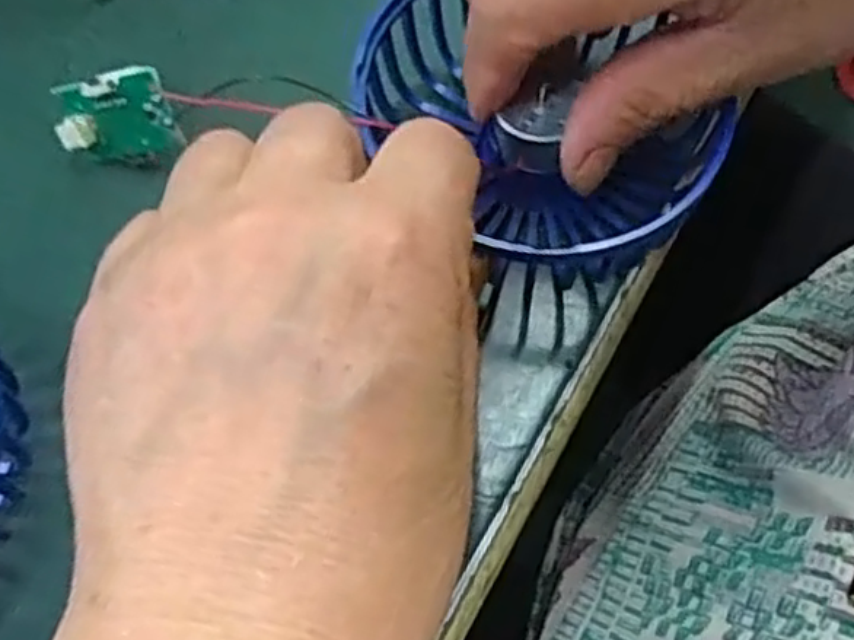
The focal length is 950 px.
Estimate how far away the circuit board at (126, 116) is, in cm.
23.9
